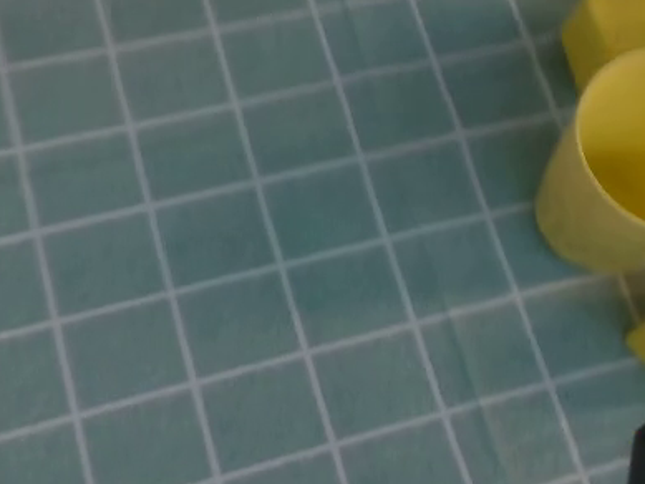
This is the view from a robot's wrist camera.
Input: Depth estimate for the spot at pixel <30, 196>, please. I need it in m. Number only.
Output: 0.439
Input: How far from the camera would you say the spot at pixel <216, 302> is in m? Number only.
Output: 0.430
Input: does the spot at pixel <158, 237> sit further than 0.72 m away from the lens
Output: no
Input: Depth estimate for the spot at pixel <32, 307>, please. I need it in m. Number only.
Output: 0.421
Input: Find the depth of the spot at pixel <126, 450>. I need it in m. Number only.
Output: 0.406
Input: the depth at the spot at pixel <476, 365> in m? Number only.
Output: 0.432
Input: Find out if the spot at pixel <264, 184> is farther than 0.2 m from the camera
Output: yes
